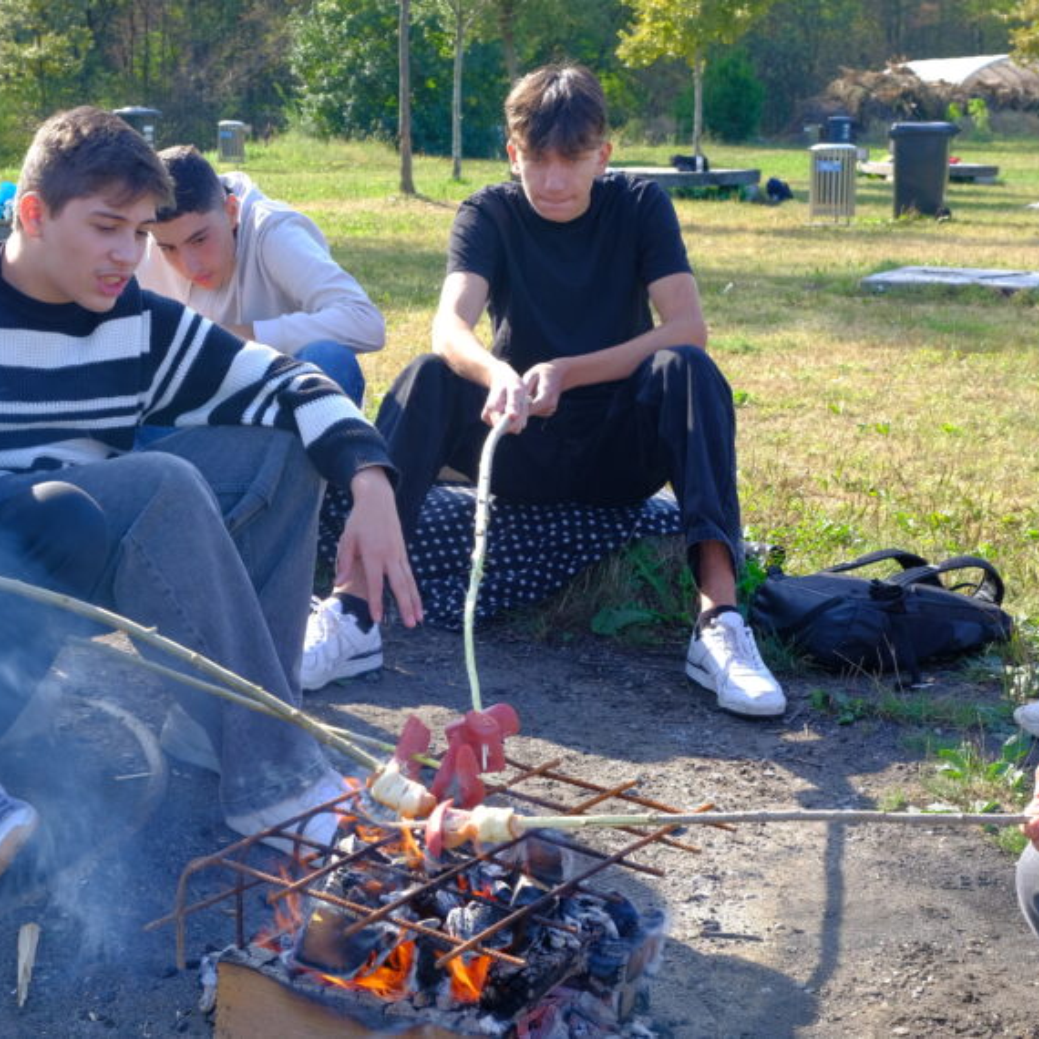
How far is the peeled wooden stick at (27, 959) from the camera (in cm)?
265.4
